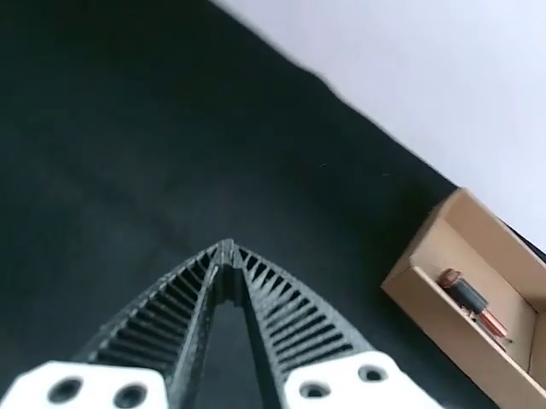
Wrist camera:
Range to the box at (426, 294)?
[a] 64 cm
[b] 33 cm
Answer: [b]
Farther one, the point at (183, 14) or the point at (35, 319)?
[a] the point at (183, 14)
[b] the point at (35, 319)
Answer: [a]
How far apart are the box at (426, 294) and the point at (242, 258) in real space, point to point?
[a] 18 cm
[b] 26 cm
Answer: [b]
